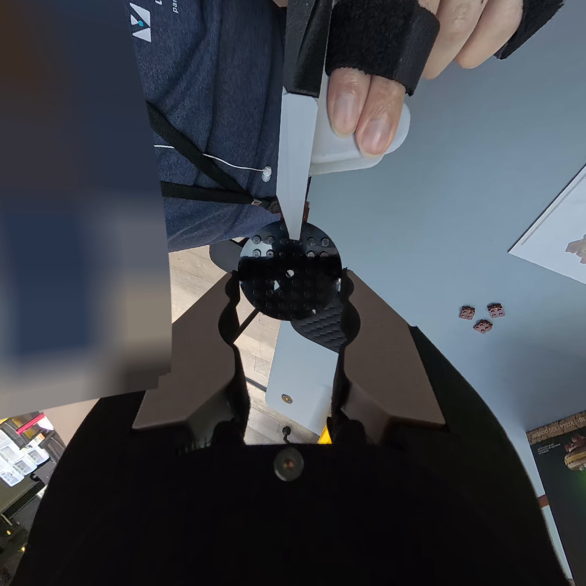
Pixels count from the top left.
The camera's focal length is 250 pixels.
**Can you tell how far the spot at column 561, row 307 is from the camera?
(A) 15.5 cm (B) 7.5 cm (C) 31.9 cm**
C

**how far away is the spot at column 451, row 95 from the spot at column 561, row 307
(A) 14.6 cm (B) 20.8 cm (C) 29.8 cm**
C

**Checking: how far is the spot at column 485, row 352 from my camera right now?
(A) 4.9 cm (B) 19.4 cm (C) 9.7 cm (D) 38.7 cm**
D

**What's the length of the vector from the spot at column 485, row 352 to the spot at column 366, row 151?
(A) 41.4 cm (B) 77.9 cm**
A

**Checking: how far is the spot at column 262, row 358 from my camera right now?
(A) 120.7 cm (B) 80.1 cm (C) 181.8 cm**
C

**How far would I have to move to get from the spot at column 262, row 358 to the spot at column 361, row 376 in a straight line?
(A) 89.4 cm (B) 182.0 cm**
B

**Say the depth of the spot at column 366, row 151.
(A) 5.3 cm (B) 11.5 cm**
B

